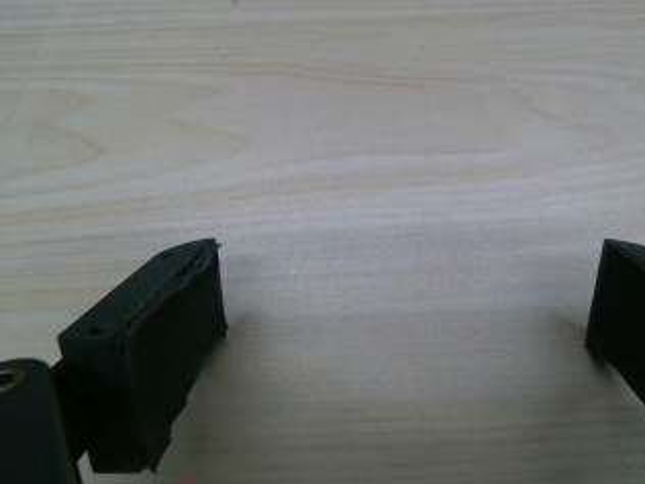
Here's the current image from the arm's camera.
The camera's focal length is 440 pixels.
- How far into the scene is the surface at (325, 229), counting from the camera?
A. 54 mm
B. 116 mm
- B. 116 mm
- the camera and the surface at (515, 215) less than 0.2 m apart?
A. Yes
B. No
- A. Yes
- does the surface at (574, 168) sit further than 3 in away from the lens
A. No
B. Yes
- B. Yes
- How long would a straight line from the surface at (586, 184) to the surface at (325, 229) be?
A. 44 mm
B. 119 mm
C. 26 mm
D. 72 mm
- D. 72 mm
